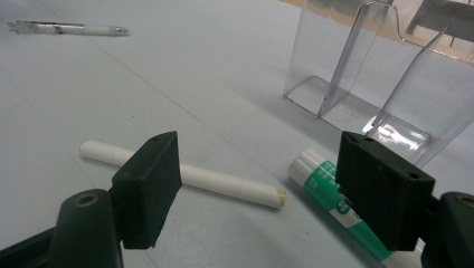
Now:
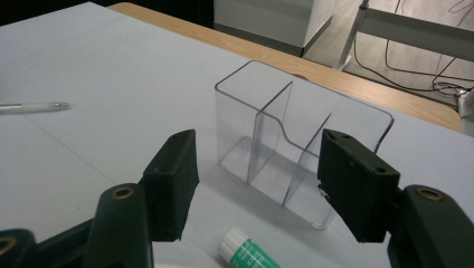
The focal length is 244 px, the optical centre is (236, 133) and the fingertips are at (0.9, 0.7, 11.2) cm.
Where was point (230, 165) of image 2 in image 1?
[298, 99]
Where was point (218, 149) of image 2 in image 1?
[286, 84]
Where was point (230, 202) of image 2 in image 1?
[298, 133]
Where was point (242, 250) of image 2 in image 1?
[321, 170]
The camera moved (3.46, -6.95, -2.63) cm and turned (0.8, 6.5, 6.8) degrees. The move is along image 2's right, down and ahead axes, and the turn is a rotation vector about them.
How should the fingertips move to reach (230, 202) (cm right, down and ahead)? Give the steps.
Same point in image 1: (298, 133)
Lens distortion: small
With the camera's turn undone = (298, 133) rotated by (-0.8, -6.5, -6.8) degrees = (269, 131)
Disparity in y = 131 − 202 = -71 px
Pixels from centre = 131 − 133 = -2 px
Depth = (focal length × move down − pixels from centre × move ahead) / disparity = (244 × (-6.95) − (-2) × (-2.63)) / (-71) = (-1695.8 − 5.26) / (-71) = -1701.06 / (-71) = 24.0 cm
Right of the camera = (x − centre x) × depth / focal length = (230 − 236) × 24.0 / 244 = -0.6 cm
Down from the camera = (y − centre y) × depth / focal length = (202 − 133) × 24.0 / 244 = 6.8 cm
From the fingertips = (right, down, depth) − fingertips = (-0.6, 6.8, 24.0) − (0.9, 0.7, 11.2) = (-1.5, 6.1, 12.8) cm
If I closed now, would that point be between the fingertips? no
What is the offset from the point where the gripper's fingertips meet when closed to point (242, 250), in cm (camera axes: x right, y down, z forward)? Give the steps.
Same point in image 1: (321, 170)
Lens distortion: small
With the camera's turn undone = (321, 170) rotated by (-0.8, -6.5, -6.8) degrees = (295, 164)
Disparity in y = 164 − 250 = -86 px
Pixels from centre = 164 − 133 = 31 px
Depth = (focal length × move down − pixels from centre × move ahead) / disparity = (244 × (-6.95) − 31 × (-2.63)) / (-86) = (-1695.8 − (-81.53)) / (-86) = -1614.27 / (-86) = 18.8 cm
Right of the camera = (x − centre x) × depth / focal length = (242 − 236) × 18.8 / 244 = 0.5 cm
Down from the camera = (y − centre y) × depth / focal length = (250 − 133) × 18.8 / 244 = 9.0 cm
From the fingertips = (right, down, depth) − fingertips = (0.5, 9.0, 18.8) − (0.9, 0.7, 11.2) = (-0.4, 8.3, 7.6) cm
If I closed now, would that point be between the fingertips? no
